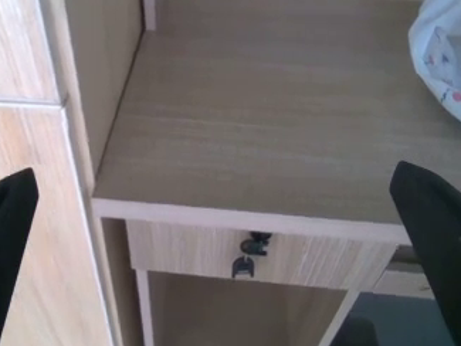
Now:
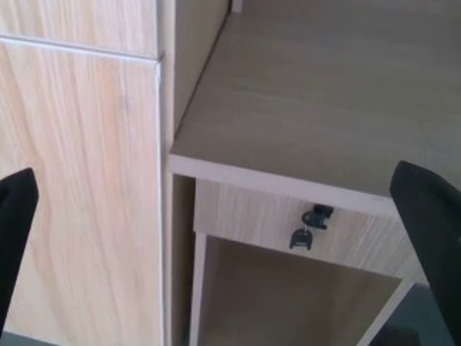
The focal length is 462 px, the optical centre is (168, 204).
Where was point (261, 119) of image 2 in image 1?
[187, 147]
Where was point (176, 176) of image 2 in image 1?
[104, 219]
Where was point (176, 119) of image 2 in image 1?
[95, 159]
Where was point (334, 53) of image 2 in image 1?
[254, 65]
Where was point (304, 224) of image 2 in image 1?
[243, 253]
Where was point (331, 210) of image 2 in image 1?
[269, 236]
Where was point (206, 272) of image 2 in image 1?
[153, 304]
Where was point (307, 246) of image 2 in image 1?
[249, 272]
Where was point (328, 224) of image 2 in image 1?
[268, 250]
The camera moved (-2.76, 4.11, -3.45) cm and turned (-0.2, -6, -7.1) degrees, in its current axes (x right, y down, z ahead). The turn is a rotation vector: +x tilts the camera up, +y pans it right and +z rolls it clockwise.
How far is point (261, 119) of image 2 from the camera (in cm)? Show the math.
In image 1: (187, 147)
Lens distortion: small
Corrected for the turn = (187, 147) rotated by (0.2, 6, 7.1) degrees = (243, 151)
Disparity in y = 151 − 119 = 32 px
Pixels from centre = 151 − 204 = -53 px
Depth = (focal length × move down − pixels from centre × move ahead) ÷ disparity = (462 × 4.11 − (-53) × (-3.45)) ÷ 32 = (1898.82 − 182.85) ÷ 32 = 1715.97 ÷ 32 = 53.6 cm
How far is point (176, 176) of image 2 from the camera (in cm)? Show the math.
In image 1: (104, 219)
Lens distortion: small
Corrected for the turn = (104, 219) rotated by (0.2, 6, 7.1) degrees = (151, 212)
Disparity in y = 212 − 176 = 36 px
Pixels from centre = 212 − 204 = 8 px
Depth = (focal length × move down − pixels from centre × move ahead) ÷ disparity = (462 × 4.11 − 8 × (-3.45)) ÷ 36 = (1898.82 − (-27.6)) ÷ 36 = 1926.42 ÷ 36 = 53.5 cm
